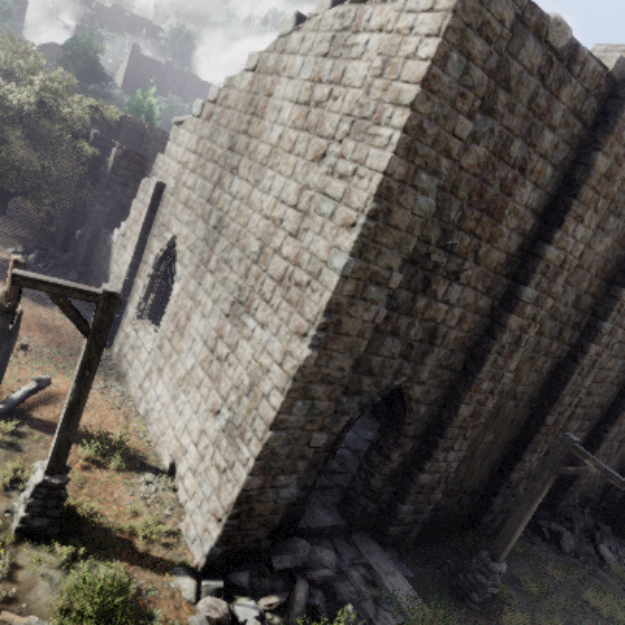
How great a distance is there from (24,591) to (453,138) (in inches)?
389

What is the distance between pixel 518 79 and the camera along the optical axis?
860 cm

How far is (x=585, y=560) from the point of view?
17276 mm

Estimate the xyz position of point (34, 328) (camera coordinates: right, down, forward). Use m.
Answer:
(-9.10, 0.50, 16.04)

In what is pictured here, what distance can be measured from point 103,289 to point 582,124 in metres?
9.51

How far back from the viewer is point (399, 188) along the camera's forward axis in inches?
306

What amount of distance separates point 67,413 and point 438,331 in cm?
726

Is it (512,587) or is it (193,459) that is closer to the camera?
(193,459)

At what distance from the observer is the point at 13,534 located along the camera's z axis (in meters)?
8.53

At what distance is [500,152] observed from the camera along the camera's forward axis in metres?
9.13

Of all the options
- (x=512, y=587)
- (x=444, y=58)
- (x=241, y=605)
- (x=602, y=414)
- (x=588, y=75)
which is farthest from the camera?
(x=602, y=414)

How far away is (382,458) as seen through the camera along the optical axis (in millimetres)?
11768

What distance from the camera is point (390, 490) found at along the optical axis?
12.4 metres

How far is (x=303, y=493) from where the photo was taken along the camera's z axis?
1062 centimetres

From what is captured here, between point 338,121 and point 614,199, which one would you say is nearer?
point 338,121

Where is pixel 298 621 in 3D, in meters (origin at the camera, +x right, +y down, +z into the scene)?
(-0.25, 5.39, 8.68)

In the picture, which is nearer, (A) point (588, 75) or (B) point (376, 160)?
(B) point (376, 160)

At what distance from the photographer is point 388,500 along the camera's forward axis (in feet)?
41.1

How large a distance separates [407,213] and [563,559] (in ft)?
48.5

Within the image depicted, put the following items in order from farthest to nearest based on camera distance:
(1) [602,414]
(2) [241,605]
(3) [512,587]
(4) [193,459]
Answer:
(1) [602,414]
(3) [512,587]
(4) [193,459]
(2) [241,605]

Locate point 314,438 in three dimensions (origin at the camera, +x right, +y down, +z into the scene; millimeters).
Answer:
(23, 2342, 9265)

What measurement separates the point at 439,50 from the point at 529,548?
15599mm

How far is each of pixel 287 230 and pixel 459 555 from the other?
10528 mm
